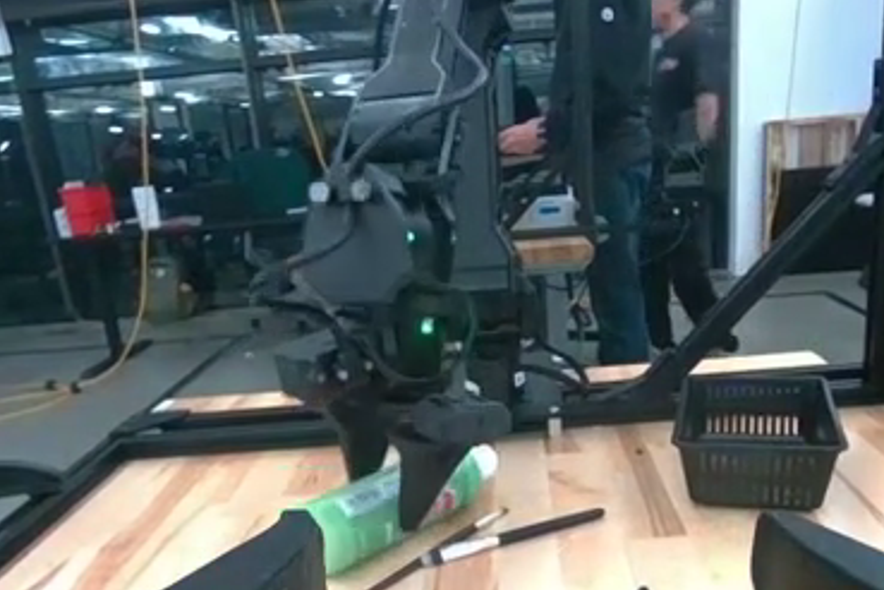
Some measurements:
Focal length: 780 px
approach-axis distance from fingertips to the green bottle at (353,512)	365 mm
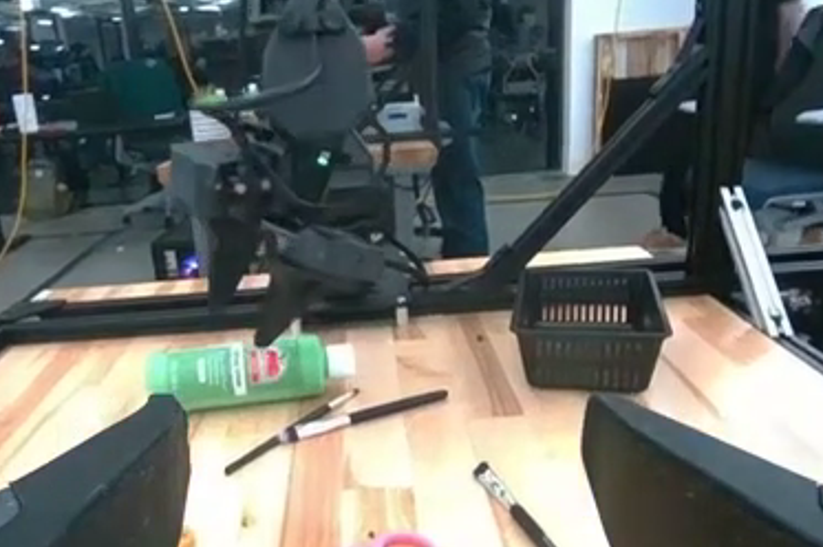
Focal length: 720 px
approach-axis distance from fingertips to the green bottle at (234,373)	399 mm
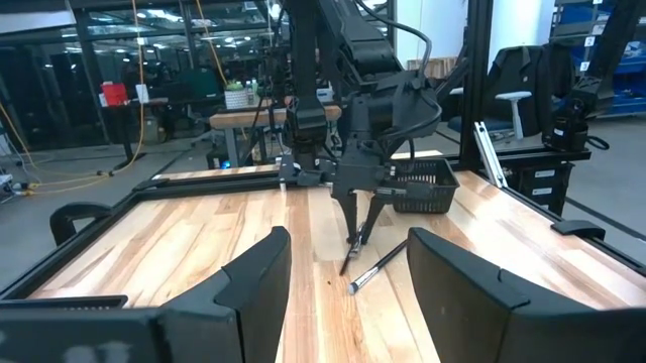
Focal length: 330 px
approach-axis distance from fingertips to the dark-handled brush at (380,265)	257 mm
